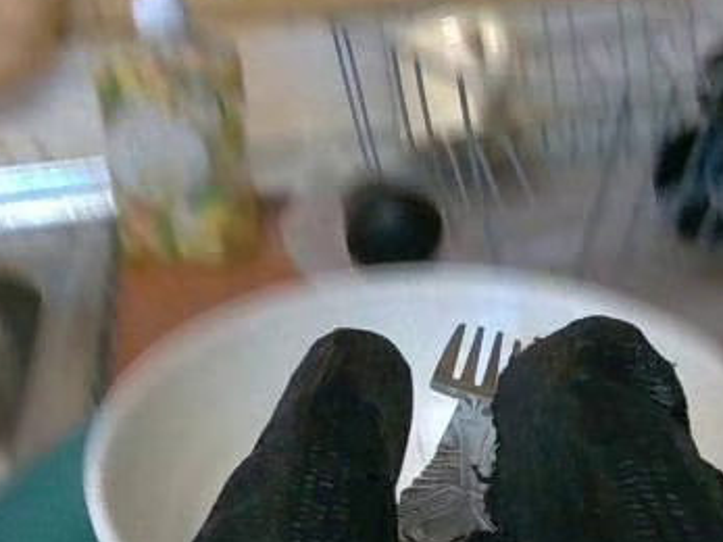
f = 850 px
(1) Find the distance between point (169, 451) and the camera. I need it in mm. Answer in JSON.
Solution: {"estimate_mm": 221}
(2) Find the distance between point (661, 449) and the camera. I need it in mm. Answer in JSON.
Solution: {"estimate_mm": 69}
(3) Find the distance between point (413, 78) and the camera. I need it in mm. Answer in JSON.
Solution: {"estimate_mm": 484}
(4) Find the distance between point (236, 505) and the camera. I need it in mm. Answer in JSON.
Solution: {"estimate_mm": 70}
